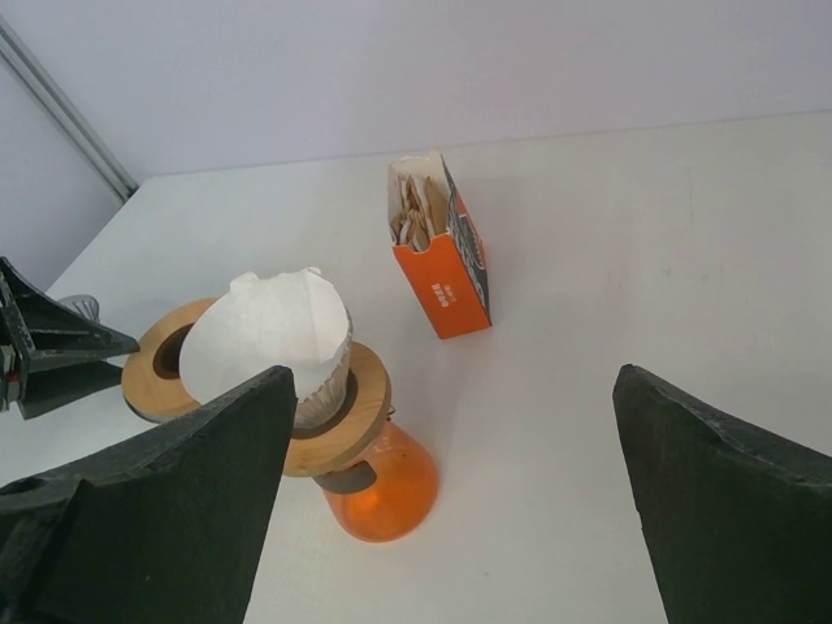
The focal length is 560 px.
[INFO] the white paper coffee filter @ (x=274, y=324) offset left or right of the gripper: Left 10.9 centimetres.
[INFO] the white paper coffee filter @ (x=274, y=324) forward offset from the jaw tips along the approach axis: 12.4 centimetres.
